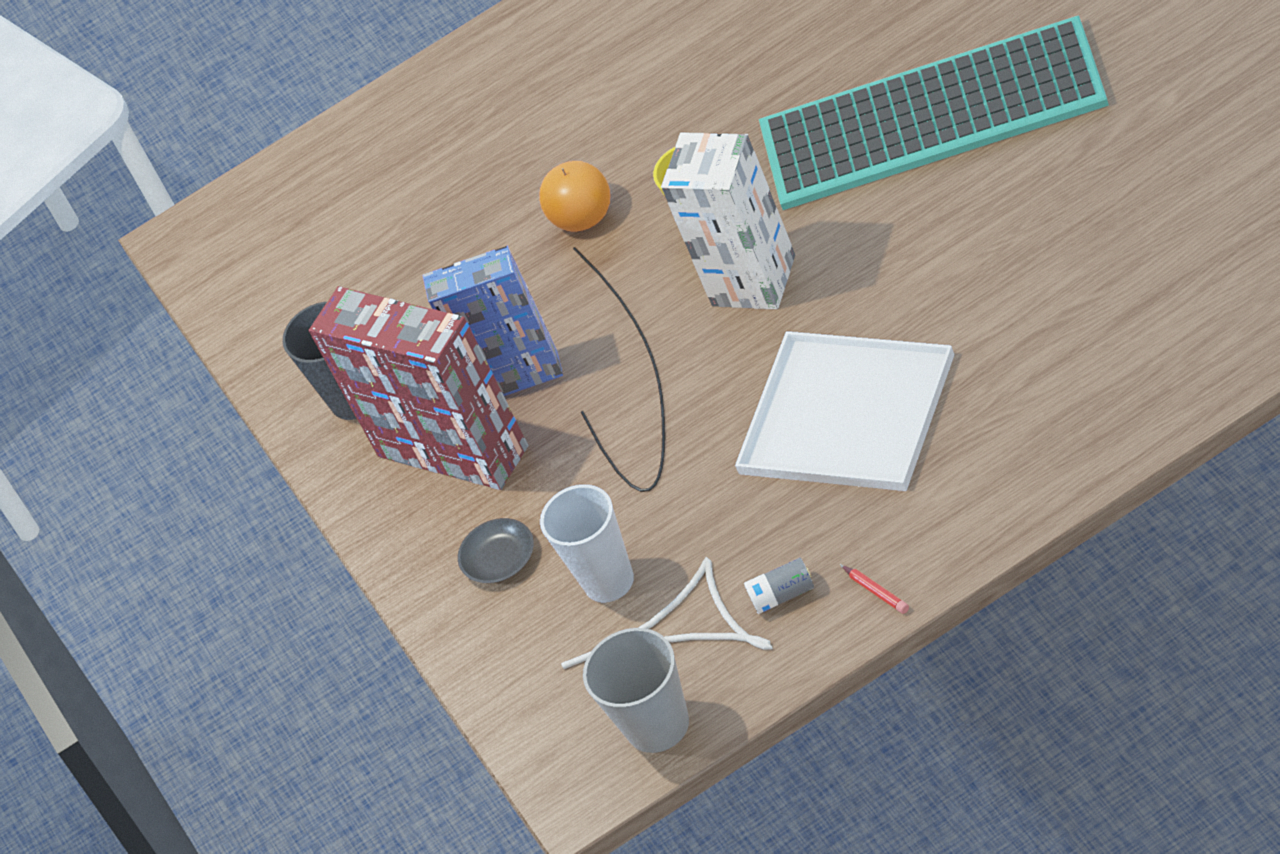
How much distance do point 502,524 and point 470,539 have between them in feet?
0.12

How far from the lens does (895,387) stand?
164.06 inches

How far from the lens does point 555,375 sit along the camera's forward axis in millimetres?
4305

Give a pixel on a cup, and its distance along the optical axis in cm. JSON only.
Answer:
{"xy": [639, 688], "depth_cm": 399.8}

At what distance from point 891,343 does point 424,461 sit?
1.631ft

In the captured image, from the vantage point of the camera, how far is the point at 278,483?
532.0 centimetres

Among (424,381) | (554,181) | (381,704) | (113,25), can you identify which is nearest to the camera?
(424,381)

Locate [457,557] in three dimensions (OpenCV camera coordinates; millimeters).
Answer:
(-184, 132, 4178)

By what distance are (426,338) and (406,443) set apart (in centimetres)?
18.8

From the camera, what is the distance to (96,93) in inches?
203.97

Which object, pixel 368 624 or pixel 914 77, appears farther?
pixel 368 624

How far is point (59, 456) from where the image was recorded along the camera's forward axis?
17.912 feet

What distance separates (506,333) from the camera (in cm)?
424.4

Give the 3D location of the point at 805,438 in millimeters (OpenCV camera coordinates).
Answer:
(166, 12, 4159)

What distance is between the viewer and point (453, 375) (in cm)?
411.0

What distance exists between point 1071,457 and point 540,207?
724mm

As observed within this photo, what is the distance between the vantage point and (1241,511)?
4859 mm

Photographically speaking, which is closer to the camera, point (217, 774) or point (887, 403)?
point (887, 403)
